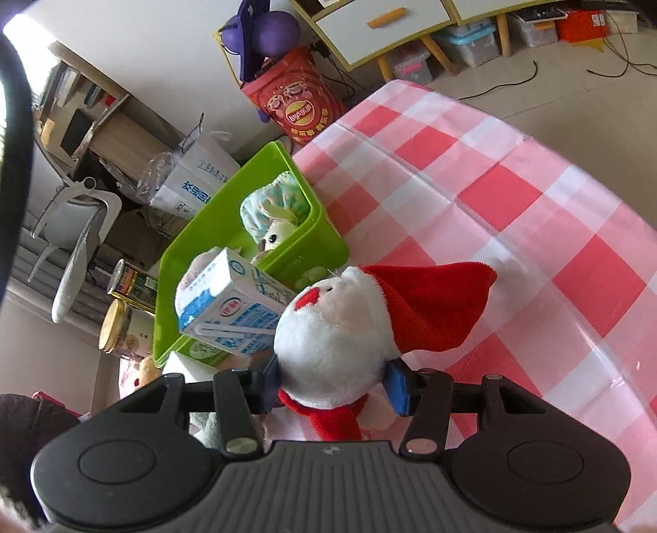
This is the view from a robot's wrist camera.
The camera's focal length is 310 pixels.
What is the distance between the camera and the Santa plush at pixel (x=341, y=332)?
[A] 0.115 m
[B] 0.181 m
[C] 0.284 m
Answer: [A]
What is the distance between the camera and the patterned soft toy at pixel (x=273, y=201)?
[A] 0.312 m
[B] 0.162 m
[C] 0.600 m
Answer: [A]
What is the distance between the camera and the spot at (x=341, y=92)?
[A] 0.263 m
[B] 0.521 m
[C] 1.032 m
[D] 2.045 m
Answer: [C]
